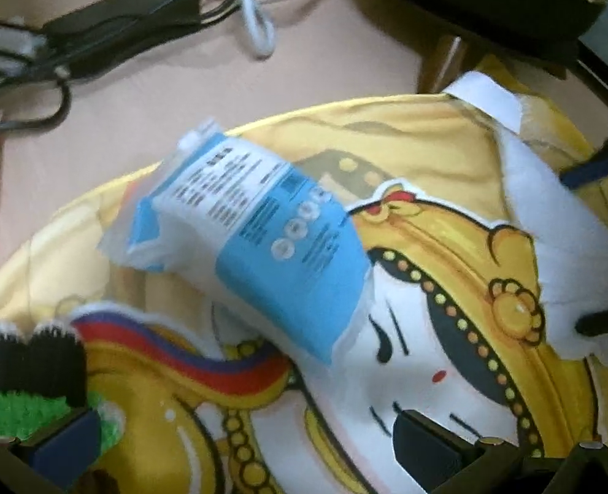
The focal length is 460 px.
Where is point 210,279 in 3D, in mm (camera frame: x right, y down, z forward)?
(-37, 13, 181)

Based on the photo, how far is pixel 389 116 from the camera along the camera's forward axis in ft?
0.971

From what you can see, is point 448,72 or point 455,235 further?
point 448,72

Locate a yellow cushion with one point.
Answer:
(147, 448)

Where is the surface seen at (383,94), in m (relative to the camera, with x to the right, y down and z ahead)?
(0.060, -0.112, 0.323)

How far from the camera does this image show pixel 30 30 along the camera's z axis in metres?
0.254

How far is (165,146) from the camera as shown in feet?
0.861

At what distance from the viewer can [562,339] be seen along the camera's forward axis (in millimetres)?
228

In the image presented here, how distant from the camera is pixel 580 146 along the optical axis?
33.6 cm

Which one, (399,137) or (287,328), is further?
(399,137)

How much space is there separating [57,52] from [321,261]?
9.50 inches

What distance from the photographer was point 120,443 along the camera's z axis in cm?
16.4

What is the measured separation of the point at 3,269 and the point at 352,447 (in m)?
0.182

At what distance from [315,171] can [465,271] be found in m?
0.100

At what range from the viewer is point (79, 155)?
249 mm

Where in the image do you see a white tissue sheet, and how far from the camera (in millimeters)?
[569, 239], 267 millimeters

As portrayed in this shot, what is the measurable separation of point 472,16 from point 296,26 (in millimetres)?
147

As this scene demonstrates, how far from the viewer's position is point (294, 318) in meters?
0.171

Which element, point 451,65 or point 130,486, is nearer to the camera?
point 130,486
